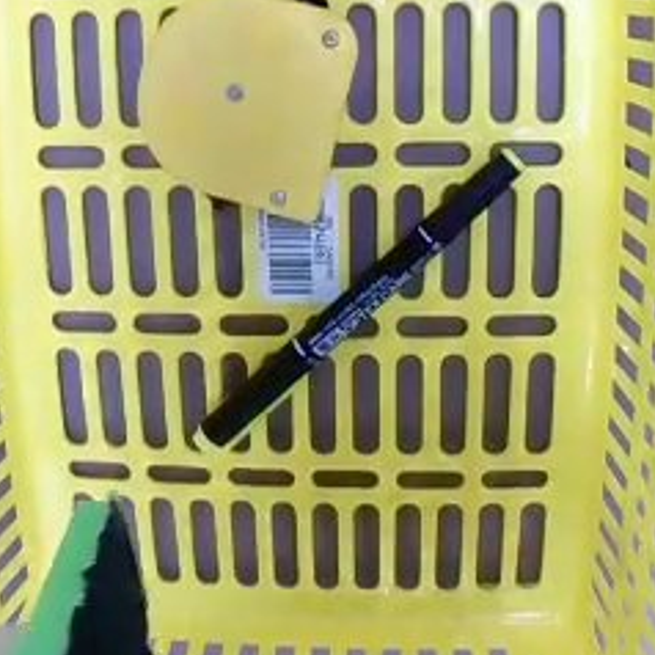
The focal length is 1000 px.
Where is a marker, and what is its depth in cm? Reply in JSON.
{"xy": [273, 378], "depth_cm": 30.3}
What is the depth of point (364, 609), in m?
0.328
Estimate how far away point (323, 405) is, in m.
0.313
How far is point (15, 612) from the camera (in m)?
0.309
